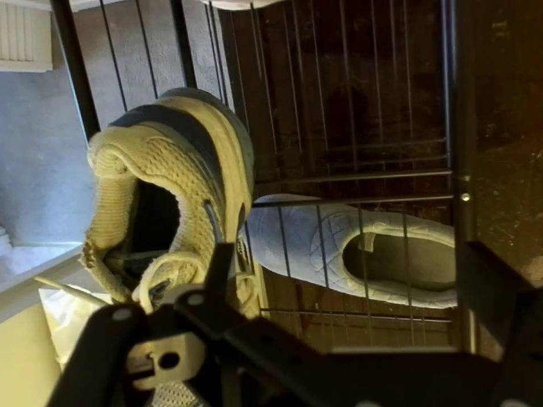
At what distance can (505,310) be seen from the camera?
128 mm

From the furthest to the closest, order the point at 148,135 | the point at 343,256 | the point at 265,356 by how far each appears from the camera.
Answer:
the point at 343,256 > the point at 148,135 > the point at 265,356

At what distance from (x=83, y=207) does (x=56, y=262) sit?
1.797ft

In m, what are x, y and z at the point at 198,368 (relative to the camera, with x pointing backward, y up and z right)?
(-0.116, -0.046, -0.020)

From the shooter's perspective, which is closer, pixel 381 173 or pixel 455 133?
pixel 455 133

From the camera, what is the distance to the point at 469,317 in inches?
11.09

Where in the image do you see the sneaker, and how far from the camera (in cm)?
[206,142], 26.2 cm

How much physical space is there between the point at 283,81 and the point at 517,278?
1.733 feet

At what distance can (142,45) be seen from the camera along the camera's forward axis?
1.597 meters

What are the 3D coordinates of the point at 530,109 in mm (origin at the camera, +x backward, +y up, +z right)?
(-509, 115, 317)

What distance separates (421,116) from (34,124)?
190.9 cm

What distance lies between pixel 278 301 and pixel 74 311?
25.31 inches

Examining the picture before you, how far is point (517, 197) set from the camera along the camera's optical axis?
0.540 metres

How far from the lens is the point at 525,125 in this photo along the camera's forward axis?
1.693 ft

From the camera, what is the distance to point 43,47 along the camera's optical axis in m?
1.755

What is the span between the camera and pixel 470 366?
9.1 centimetres

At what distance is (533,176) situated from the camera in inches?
20.77
